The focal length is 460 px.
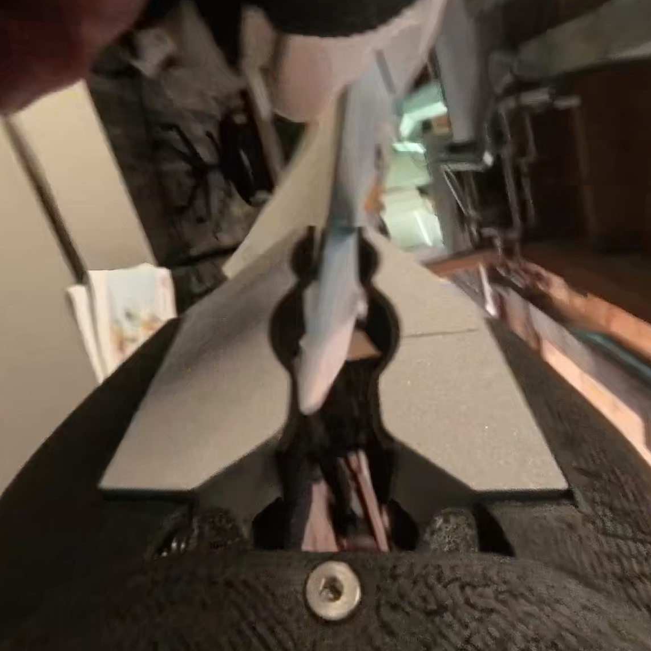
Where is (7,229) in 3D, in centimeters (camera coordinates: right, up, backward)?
(-23.2, 7.3, -33.6)

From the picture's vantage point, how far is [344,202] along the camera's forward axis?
12.6 cm

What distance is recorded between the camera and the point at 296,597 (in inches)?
2.12

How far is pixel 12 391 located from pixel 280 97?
1.014 feet

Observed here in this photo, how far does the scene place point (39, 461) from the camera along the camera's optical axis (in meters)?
0.072

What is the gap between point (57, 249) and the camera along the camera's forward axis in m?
0.388

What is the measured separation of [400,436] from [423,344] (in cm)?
2.2

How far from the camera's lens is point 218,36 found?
3.83 inches

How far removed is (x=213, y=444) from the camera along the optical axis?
0.073m

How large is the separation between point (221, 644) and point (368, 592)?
1.6 centimetres

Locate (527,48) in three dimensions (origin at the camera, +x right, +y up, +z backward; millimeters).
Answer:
(1670, 2299, -3497)

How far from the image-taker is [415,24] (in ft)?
0.355

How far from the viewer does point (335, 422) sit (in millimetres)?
2217

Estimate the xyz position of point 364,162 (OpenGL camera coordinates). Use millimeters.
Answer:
(11, 47, -126)

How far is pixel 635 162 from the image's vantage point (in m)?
3.540

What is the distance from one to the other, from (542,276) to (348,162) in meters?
5.193
